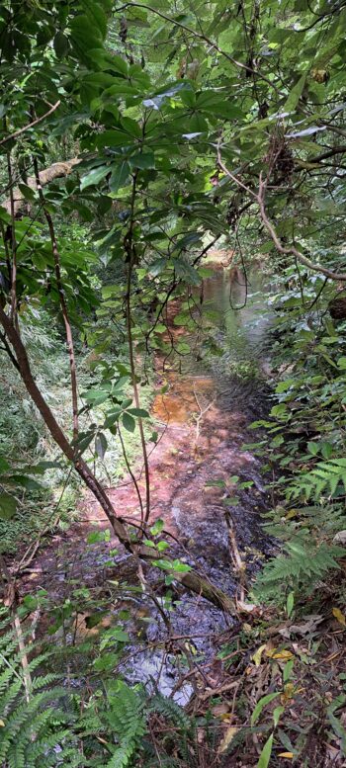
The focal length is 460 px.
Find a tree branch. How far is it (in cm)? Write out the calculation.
Location: (61, 303)
Opposite edges: (36, 159), (75, 442)
Apparent size = sqrt((75 - 36)^2 + (442 - 159)^2) = 286 px
Actual size: about 130.0 cm
Distance = focal length * actual size / apparent size = 460 * 130.0 / 286 = 209.1 cm
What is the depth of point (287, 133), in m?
1.718
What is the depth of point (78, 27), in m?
1.451
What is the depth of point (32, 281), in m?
2.055
